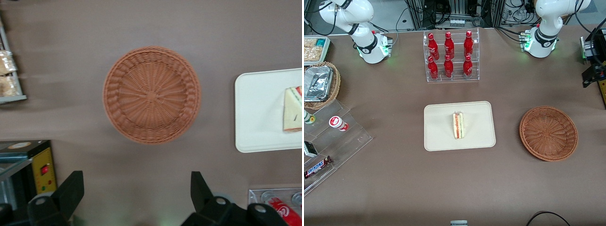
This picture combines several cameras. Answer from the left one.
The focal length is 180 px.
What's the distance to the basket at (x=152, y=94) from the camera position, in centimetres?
About 58.2 cm from the camera.
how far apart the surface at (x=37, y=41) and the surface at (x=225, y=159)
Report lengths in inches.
Looks like 28.7 in.
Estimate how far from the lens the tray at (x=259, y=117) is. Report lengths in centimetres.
Roughly 59.9 cm.
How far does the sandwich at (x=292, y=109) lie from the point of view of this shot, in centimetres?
Somewhere near 58.9 cm.
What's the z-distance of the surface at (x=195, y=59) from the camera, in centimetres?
It's 57.4 cm away.
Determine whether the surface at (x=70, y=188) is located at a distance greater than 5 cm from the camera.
Yes
